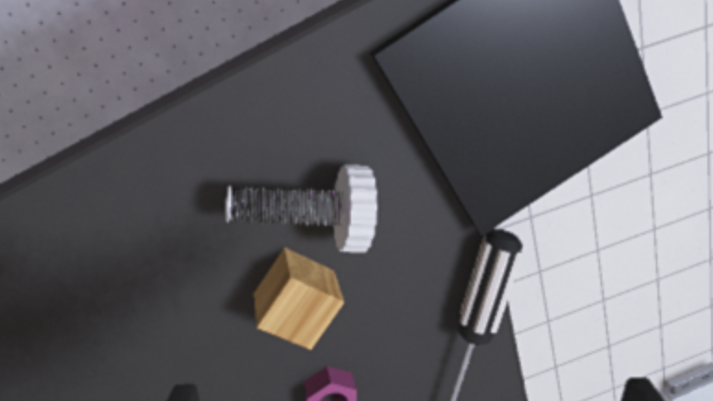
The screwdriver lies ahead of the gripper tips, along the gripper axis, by 13.6 cm.
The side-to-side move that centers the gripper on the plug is 19.7 cm to the right.
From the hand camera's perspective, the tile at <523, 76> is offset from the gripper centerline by 1.7 cm up.
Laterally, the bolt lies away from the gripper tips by 3.1 cm to the left.
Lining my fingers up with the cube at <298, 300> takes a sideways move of 4.0 cm to the left.
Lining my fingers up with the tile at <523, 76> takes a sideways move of 6.2 cm to the right.
